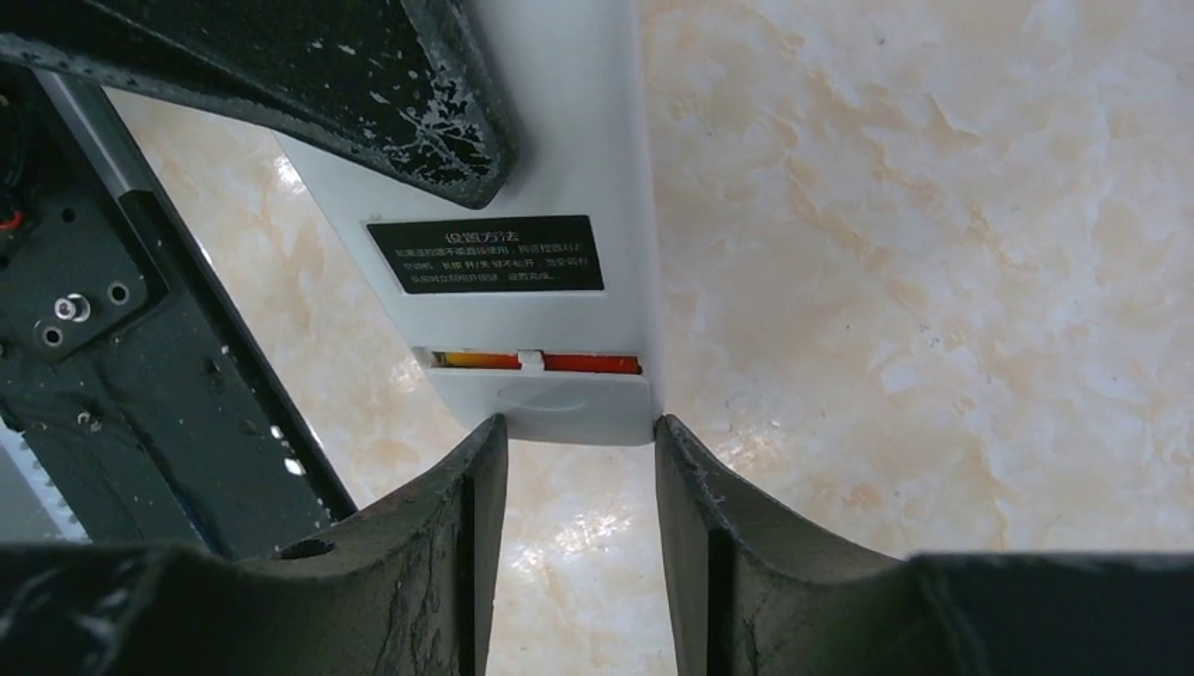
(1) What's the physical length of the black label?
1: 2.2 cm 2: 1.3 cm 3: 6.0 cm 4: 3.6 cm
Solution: 4
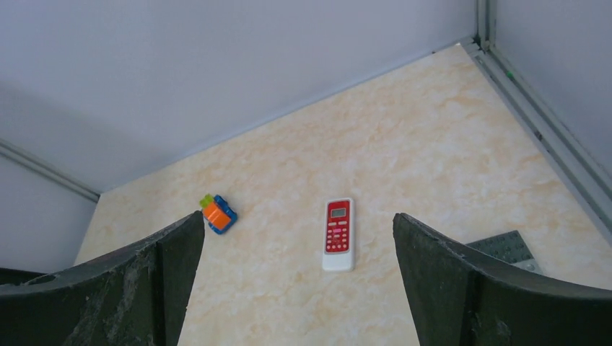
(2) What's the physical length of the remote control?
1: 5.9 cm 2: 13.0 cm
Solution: 2
